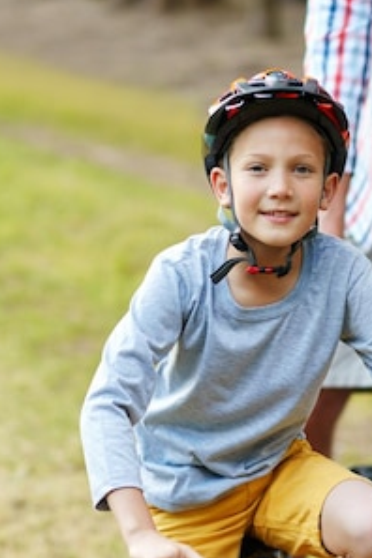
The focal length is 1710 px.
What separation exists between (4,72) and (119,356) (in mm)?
14552

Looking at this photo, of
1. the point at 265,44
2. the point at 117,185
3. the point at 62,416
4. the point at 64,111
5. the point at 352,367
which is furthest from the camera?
the point at 265,44

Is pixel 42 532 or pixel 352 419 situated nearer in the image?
pixel 42 532

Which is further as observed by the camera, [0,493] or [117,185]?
[117,185]

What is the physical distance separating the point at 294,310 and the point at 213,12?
1754cm

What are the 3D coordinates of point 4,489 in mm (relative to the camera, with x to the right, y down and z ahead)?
(-623, 722, 6005)

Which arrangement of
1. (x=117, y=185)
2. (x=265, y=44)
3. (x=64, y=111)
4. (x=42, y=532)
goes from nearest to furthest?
(x=42, y=532) → (x=117, y=185) → (x=64, y=111) → (x=265, y=44)

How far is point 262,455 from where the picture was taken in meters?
3.26

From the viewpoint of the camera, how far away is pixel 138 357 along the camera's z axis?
2995 mm

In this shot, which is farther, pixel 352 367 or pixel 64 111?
pixel 64 111

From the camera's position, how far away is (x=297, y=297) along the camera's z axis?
3141 mm

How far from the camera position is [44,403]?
6.97 metres

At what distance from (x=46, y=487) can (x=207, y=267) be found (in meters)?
3.04

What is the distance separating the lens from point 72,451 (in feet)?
21.1

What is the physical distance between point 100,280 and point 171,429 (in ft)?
18.8

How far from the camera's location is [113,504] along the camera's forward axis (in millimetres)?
2815

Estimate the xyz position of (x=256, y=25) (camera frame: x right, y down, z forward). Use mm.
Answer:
(747, -2700, 18119)

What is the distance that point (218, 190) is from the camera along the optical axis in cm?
312

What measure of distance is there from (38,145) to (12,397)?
6.34 metres

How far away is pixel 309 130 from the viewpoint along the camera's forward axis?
3.02 meters

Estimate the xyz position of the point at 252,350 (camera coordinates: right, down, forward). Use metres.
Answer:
(0.12, 0.13, 3.14)

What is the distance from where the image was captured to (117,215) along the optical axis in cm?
1046

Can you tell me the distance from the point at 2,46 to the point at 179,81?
12.7 feet
